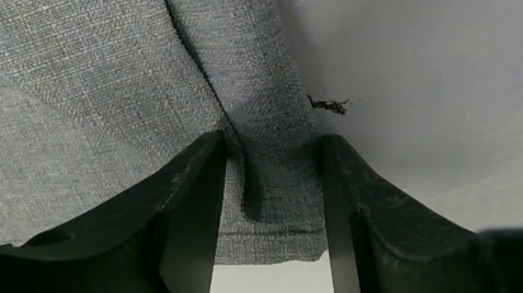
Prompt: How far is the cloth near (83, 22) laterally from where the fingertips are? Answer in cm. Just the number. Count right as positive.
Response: -5.3

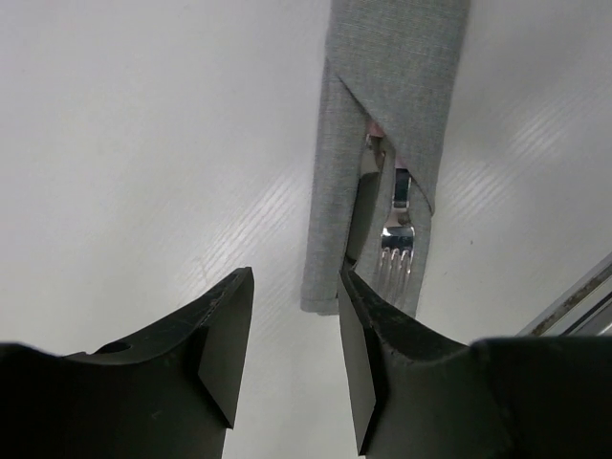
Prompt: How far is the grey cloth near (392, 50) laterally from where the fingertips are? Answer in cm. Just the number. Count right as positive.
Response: 5.9

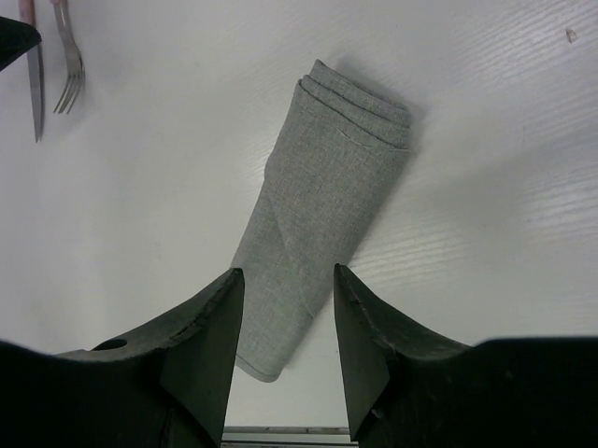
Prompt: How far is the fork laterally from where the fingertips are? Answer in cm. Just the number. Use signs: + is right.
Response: -21.5

